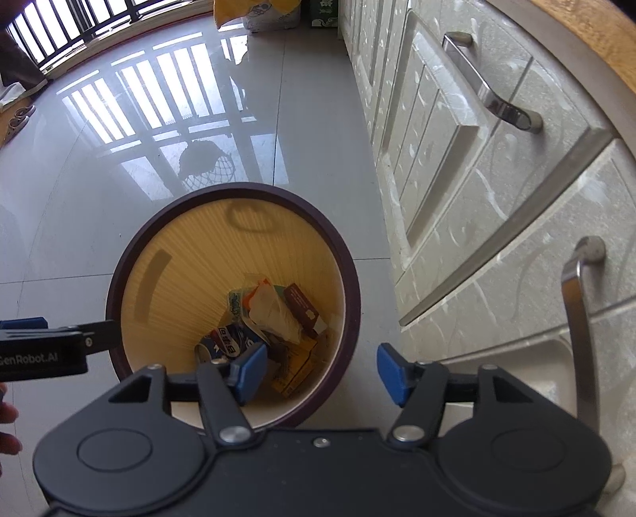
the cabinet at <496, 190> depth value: 15.6 centimeters
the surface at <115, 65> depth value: 91.4 centimeters
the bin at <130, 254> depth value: 25.5 centimeters
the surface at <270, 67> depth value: 77.3 centimeters
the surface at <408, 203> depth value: 34.7 centimeters
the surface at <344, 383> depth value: 45.7 centimeters
